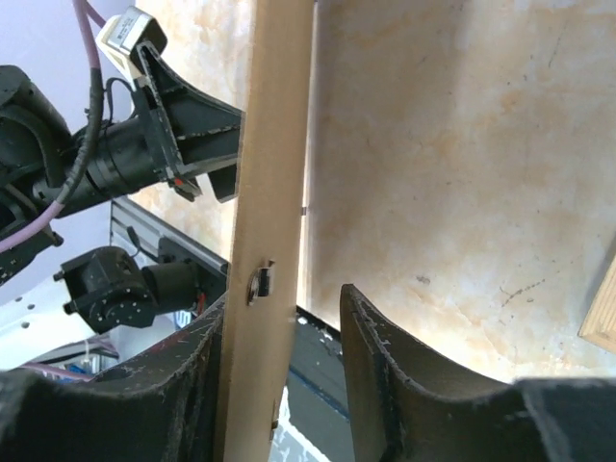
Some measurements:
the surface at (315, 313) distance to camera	40 centimeters
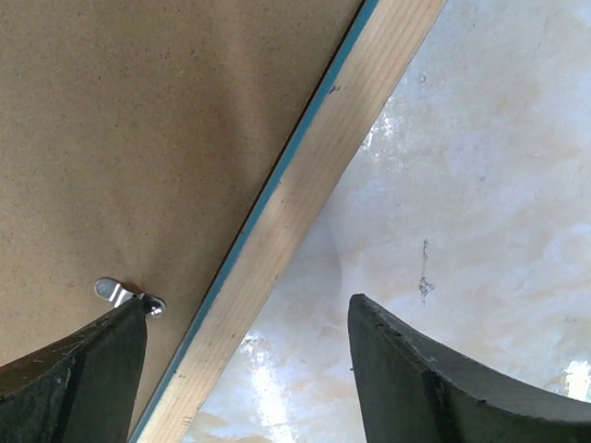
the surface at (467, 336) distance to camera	18 centimeters
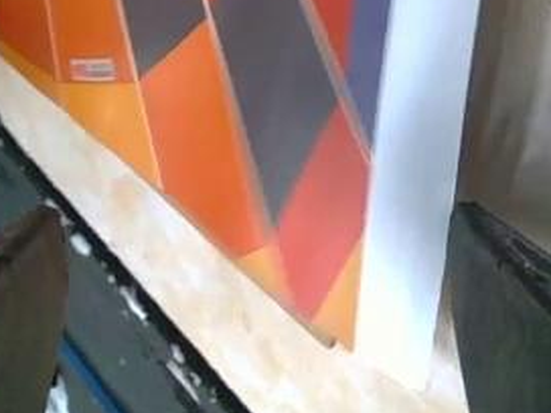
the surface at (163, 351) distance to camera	28 centimeters
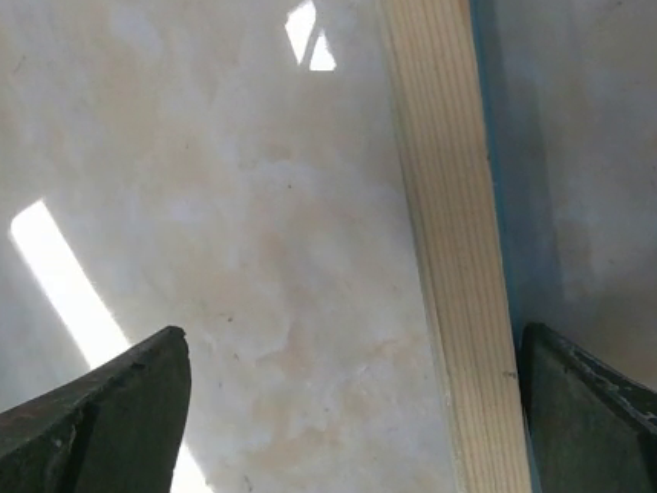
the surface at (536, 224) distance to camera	14 centimeters
